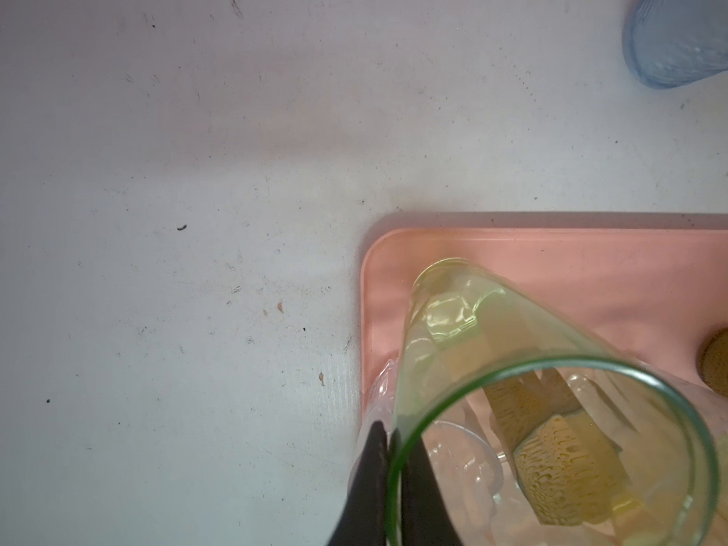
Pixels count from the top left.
What is the distance between the camera and the spot at column 328, row 170? I need it in centimetres. Format: JSON -> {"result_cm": 22.5}
Tell me how far it is between the spot at column 113, row 381 and the spot at column 242, row 158. I need it in centimetres. Format: JSON -> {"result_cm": 19.5}
How far is the spot at column 191, row 401 located from the spot at column 113, row 189? I need it in centimetres. Format: JSON -> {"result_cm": 16.0}
Tell me the distance between the camera and the spot at column 242, row 158. I need it in centimetres. Format: JSON -> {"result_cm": 22.7}
What's the z-distance of the spot at column 113, row 381 from the camera? I need it in centimetres. Format: JSON -> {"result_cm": 26.3}
Can you estimate how far the spot at column 302, row 216 is from the spot at column 418, row 107? I need it in centimetres. Format: JSON -> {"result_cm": 11.1}
Between the spot at column 418, row 107 and the spot at column 191, row 401, what's closest to the camera? Format: JSON -> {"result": "spot at column 418, row 107"}
Give me the depth of the spot at column 302, row 216. I need it in centimetres. Format: JSON -> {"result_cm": 23.2}
